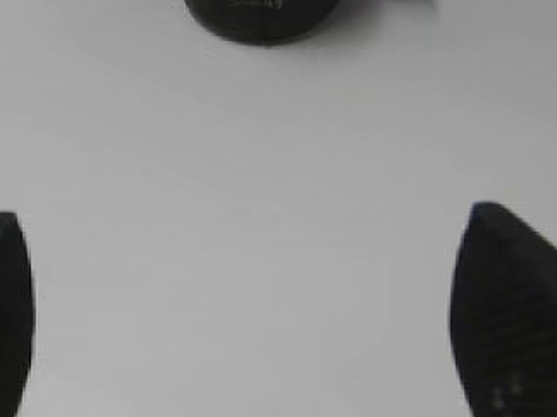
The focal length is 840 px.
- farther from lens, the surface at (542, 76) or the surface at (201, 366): surface at (542, 76)
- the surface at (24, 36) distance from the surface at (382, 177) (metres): 0.195
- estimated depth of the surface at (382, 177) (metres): 0.378
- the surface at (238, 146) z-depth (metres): 0.387
